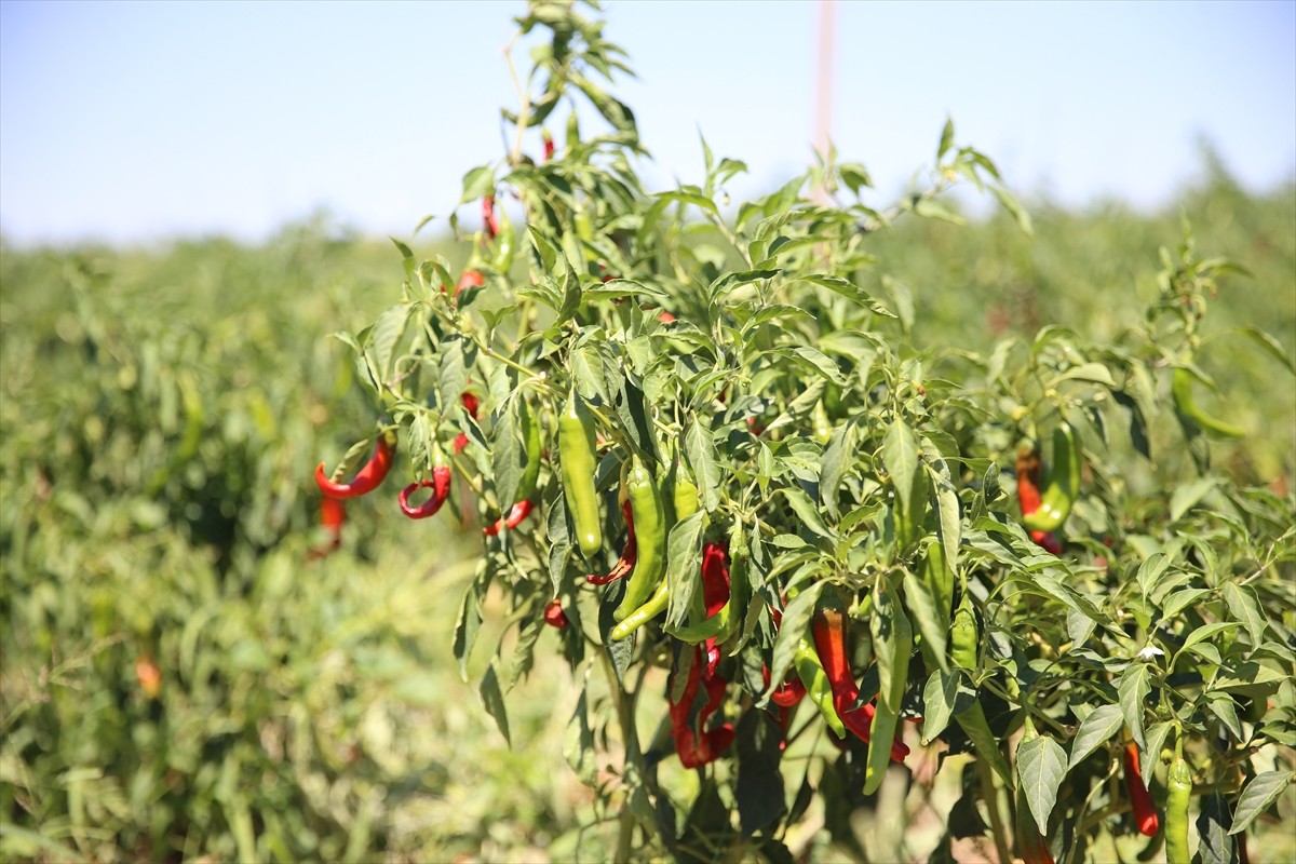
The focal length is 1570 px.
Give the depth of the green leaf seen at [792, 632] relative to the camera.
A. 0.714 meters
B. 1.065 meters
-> B
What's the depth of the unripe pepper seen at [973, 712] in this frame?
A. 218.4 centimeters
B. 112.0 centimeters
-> B
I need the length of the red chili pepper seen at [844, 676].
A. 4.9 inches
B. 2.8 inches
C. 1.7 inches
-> A
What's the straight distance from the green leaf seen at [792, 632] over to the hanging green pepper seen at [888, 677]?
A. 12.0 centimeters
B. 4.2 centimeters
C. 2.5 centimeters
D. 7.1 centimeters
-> D
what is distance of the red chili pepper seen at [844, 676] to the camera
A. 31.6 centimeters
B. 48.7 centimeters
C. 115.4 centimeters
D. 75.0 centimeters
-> C
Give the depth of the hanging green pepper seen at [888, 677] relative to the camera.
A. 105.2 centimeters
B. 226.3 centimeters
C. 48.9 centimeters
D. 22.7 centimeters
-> A
